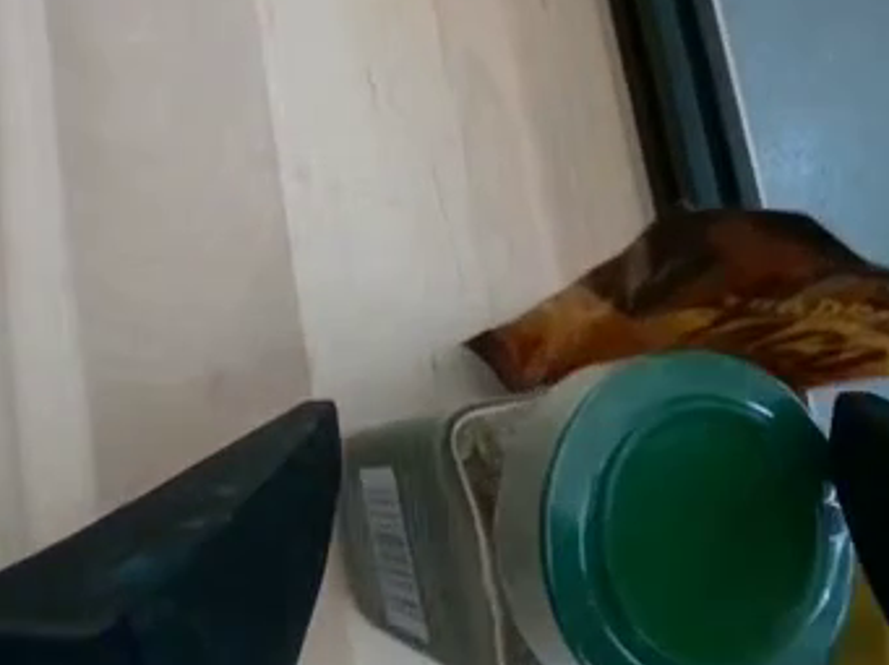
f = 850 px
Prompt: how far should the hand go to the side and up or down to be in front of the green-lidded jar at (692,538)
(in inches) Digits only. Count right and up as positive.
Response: [0.5, -0.1]

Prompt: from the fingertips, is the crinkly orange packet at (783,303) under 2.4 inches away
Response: yes

